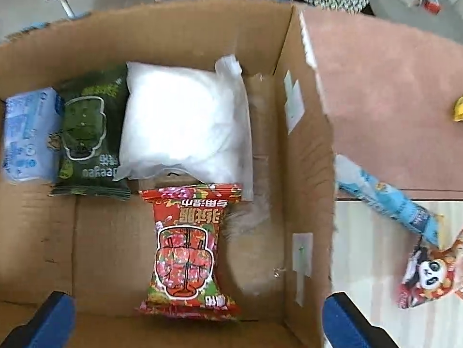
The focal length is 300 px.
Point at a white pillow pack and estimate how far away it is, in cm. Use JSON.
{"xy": [185, 121], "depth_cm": 22.0}
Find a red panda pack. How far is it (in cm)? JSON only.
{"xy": [437, 273], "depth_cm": 21.2}
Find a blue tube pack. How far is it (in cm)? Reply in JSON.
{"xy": [388, 204], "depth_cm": 24.3}
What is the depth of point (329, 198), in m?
0.163
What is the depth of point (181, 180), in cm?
27.4
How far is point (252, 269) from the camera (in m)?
0.261
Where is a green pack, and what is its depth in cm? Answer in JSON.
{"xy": [90, 132], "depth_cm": 24.8}
